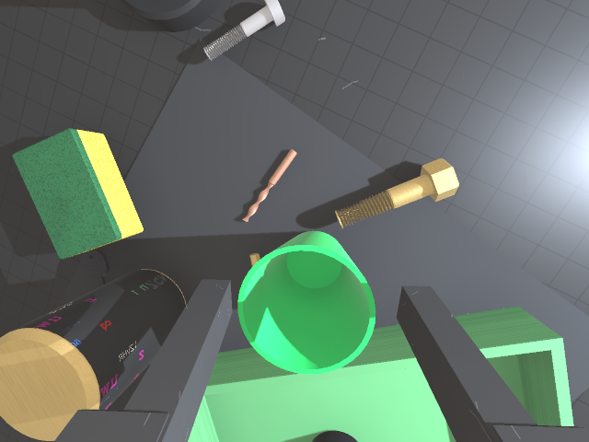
[request] Which is nearest the camera out of the can at column 85, row 352 and the bolt at column 431, row 183?
[reply] The can is closest.
[request] Between the cup at column 306, row 306 and the can at column 85, row 352, how far is it (centimeters)?
[reply] The distance is about 14.1 cm.
[request] The spot at pixel column 6, row 148 closer than the cup at column 306, row 306?
[reply] no
[request] Calculate the distance from the bolt at column 431, row 183 to the sponge at column 77, row 191. Measure in centimeters.
[reply] Best guess: 26.8 cm.
[request] Depth reading at the sponge at column 77, row 191 (centimeters)?
[reply] Estimated at 22.3 cm.
[request] Can you estimate how far the spot at pixel column 527, row 328 is from the spot at pixel column 47, row 54 (centimeters)?
[reply] The distance is about 43.8 cm.
[request] What's the camera's distance to the spot at pixel column 124, row 279 (centimeters)?
[reply] 23.5 cm.
[request] What depth would a depth sensor at the camera report for the spot at pixel column 447, row 219 (centimeters)?
[reply] Looks like 22.4 cm.
